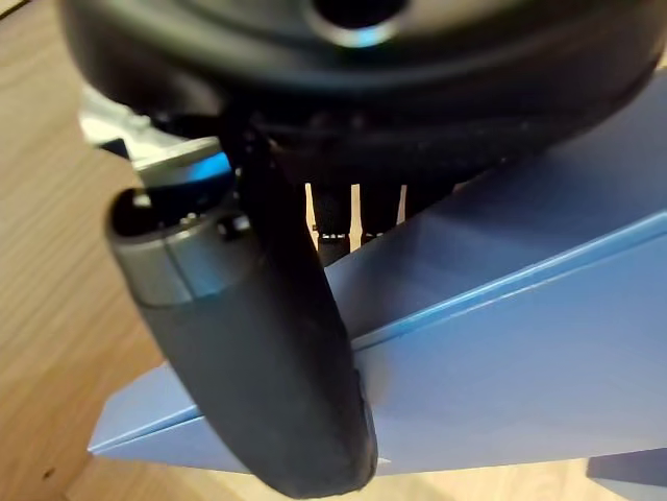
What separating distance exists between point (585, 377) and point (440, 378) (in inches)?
1.55

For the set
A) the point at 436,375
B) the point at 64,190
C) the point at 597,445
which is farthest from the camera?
the point at 64,190

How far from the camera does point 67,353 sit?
288mm

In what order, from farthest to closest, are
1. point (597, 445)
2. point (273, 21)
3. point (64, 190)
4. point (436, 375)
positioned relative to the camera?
point (64, 190), point (597, 445), point (436, 375), point (273, 21)

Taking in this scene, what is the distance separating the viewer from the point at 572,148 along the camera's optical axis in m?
0.07

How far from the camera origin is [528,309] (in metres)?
0.07

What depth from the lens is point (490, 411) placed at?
0.11 meters

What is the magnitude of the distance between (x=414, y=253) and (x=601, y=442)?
12.1 cm

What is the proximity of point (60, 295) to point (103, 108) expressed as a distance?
0.966 feet

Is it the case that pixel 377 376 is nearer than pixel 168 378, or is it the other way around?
pixel 377 376

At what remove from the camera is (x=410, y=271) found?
0.09 meters

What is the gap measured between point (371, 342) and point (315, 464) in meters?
0.03

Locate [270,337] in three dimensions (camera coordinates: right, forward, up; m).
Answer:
(-0.013, 0.059, -0.015)

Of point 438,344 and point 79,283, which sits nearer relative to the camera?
point 438,344

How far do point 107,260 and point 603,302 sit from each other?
34.7 cm

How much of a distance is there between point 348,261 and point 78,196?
252mm

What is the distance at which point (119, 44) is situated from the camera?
0.138 ft

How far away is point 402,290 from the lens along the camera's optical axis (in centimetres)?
8.4

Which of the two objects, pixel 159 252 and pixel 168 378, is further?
pixel 168 378

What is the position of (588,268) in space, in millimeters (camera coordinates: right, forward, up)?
(45, 57, -3)

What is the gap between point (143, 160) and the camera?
1.99 inches

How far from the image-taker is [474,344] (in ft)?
0.26

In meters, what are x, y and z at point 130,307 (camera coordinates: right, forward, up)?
(-0.221, 0.333, -0.056)
